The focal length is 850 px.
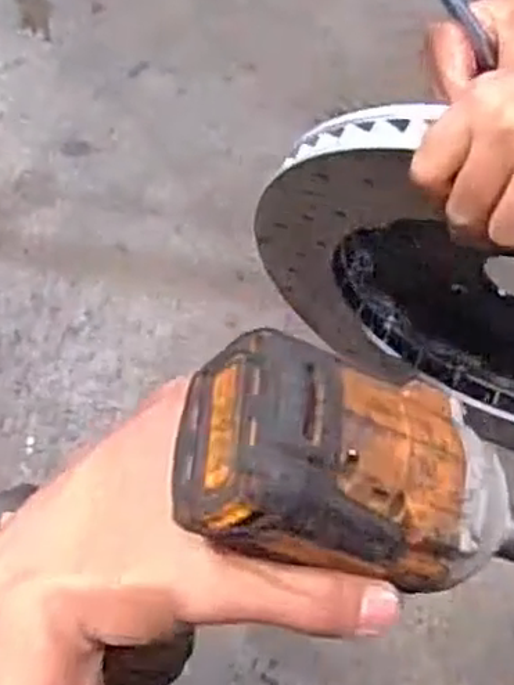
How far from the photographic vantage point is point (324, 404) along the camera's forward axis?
0.841 ft

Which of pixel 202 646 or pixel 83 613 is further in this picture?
pixel 202 646

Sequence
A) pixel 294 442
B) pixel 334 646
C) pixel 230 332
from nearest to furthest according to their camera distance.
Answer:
pixel 294 442
pixel 334 646
pixel 230 332

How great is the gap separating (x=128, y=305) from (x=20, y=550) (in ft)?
1.82

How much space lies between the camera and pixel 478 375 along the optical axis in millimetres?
679

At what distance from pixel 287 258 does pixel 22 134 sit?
1.441ft

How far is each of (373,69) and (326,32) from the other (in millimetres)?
82

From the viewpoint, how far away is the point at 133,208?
0.88 m

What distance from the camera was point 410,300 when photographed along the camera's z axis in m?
0.67

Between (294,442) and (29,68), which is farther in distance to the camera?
(29,68)

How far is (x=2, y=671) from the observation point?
290 mm

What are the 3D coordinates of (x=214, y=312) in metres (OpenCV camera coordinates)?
(-0.040, -0.030, 0.822)

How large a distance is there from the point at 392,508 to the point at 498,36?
36.9 cm

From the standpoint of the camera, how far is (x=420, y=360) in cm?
69.5

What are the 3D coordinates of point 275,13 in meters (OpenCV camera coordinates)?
(0.021, -0.382, 0.959)

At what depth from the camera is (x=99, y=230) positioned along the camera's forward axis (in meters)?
0.87

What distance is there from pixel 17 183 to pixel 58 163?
0.152 ft

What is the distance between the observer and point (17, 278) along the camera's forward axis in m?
0.86

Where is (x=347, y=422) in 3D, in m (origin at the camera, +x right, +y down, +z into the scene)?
(0.028, 0.024, 0.259)

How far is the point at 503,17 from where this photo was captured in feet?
1.70

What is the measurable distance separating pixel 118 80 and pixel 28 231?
210mm

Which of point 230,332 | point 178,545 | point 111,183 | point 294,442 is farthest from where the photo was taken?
point 111,183

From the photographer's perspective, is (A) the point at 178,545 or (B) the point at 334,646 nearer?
(A) the point at 178,545
